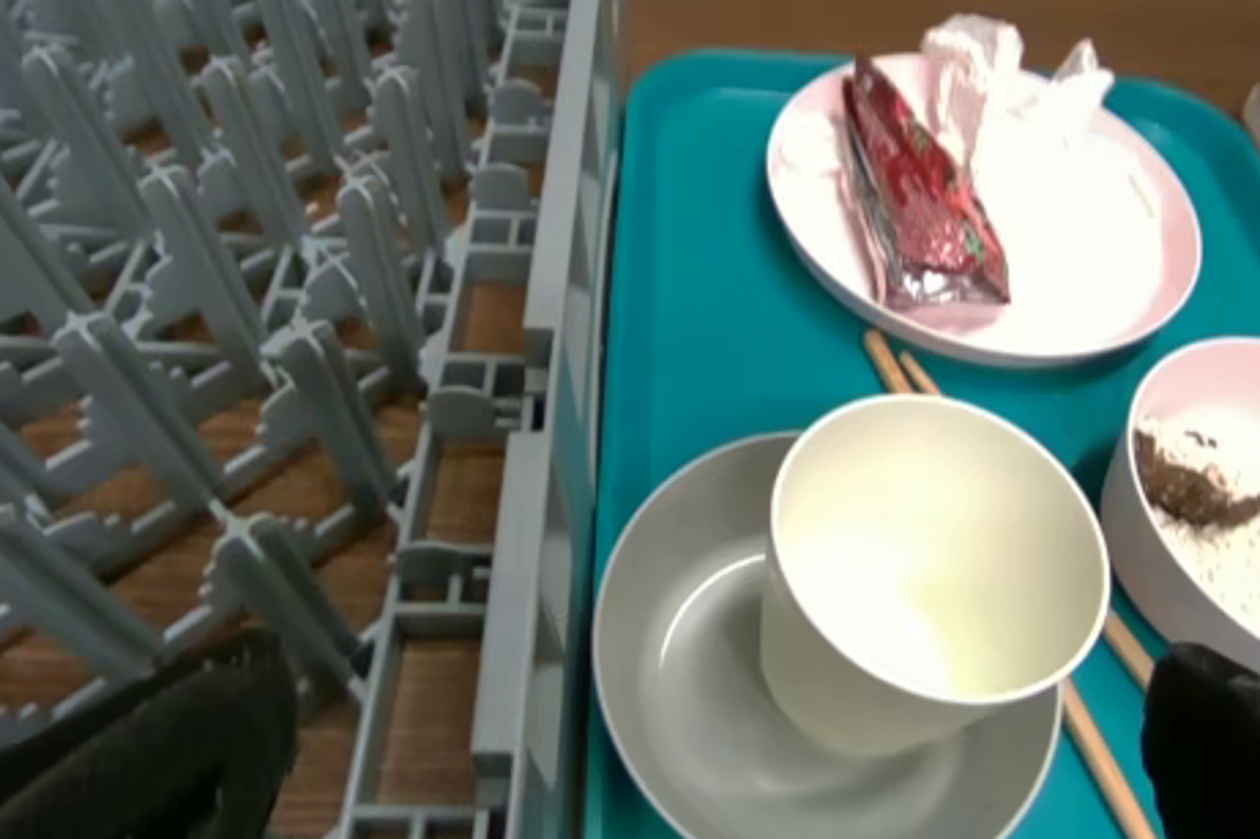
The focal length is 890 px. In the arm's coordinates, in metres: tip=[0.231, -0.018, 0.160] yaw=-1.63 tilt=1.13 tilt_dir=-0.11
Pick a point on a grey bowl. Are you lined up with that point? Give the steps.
Grey bowl: at (755, 793)
Spot straight below the gripper: below the picture
Error right in the picture ≈ 0.028 m
Error up in the picture ≈ 0.026 m
Picture right, in the arm's axes = (cos(yaw), sin(yaw)) = (cos(-1.63), sin(-1.63)) = (-0.059, -0.998)
Picture up, in the arm's axes = (-sin(yaw), cos(yaw)) = (0.998, -0.059)
Move = error right · picture right + error up · picture up = 0.028 · (-0.059, -0.998) + 0.026 · (0.998, -0.059) = (0.024, -0.029) m
New position = tip + move = (0.231, -0.018) + (0.024, -0.029) = (0.255, -0.047) m
Length of the move = √(0.024² + (-0.029)²) = 0.038 m
Lined up (within 0.02 m)? 0.038 ≥ 0.02, so no
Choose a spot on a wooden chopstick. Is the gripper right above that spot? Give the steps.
Wooden chopstick: at (1083, 728)
Spot straight below the gripper: below the picture
Error right in the picture ≈ 0.125 m
Error up in the picture ≈ 0.045 m
Picture right, in the arm's axes = (cos(yaw), sin(yaw)) = (cos(-1.63), sin(-1.63)) = (-0.059, -0.998)
Picture up, in the arm's axes = (-sin(yaw), cos(yaw)) = (0.998, -0.059)
Move = error right · picture right + error up · picture up = 0.125 · (-0.059, -0.998) + 0.045 · (0.998, -0.059) = (0.038, -0.127) m
New position = tip + move = (0.231, -0.018) + (0.038, -0.127) = (0.269, -0.145) m
Length of the move = √(0.038² + (-0.127)²) = 0.133 m
Lined up (within 0.02 m)? 0.133 ≥ 0.02, so no
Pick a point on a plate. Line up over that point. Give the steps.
Plate: at (1100, 277)
Spot straight below the gripper: below the picture
Error right in the picture ≈ 0.178 m
Error up in the picture ≈ 0.233 m
Picture right, in the arm's axes = (cos(yaw), sin(yaw)) = (cos(-1.63), sin(-1.63)) = (-0.059, -0.998)
Picture up, in the arm's axes = (-sin(yaw), cos(yaw)) = (0.998, -0.059)
Move = error right · picture right + error up · picture up = 0.178 · (-0.059, -0.998) + 0.233 · (0.998, -0.059) = (0.222, -0.191) m
New position = tip + move = (0.231, -0.018) + (0.222, -0.191) = (0.453, -0.209) m
Length of the move = √(0.222² + (-0.191)²) = 0.293 m
Lined up before the move (within 0.02 m)? 0.293 ≥ 0.02, so no
